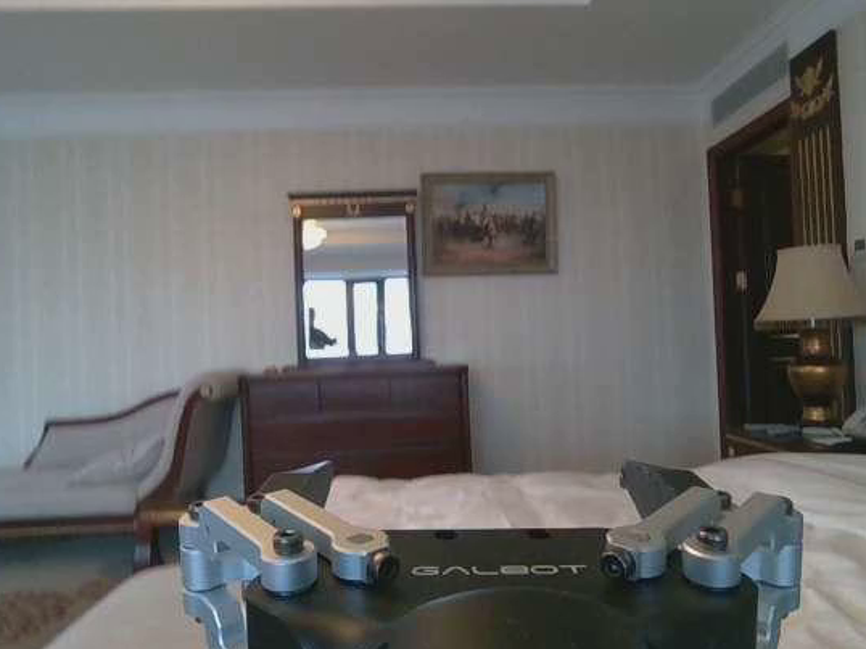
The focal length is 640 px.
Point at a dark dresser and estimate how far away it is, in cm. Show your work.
Position in the image: (395, 417)
Endpoints: (241, 434), (467, 411)
Size in pixels = sqrt((467 - 241)**2 + (434 - 411)**2) = 227 px
Actual size ~ 113.0 cm
Distance = focal length * actual size / size in pixels = 640 * 113.0 / 227 = 318.6 cm
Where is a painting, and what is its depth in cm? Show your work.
Position in the image: (486, 223)
Endpoints: (422, 224), (554, 221)
Size in pixels = sqrt((554 - 422)**2 + (224 - 221)**2) = 132 px
Actual size ~ 78.1 cm
Distance = focal length * actual size / size in pixels = 640 * 78.1 / 132 = 378.7 cm
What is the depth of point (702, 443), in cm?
380.7
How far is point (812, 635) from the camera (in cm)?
79.3
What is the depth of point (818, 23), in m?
2.767
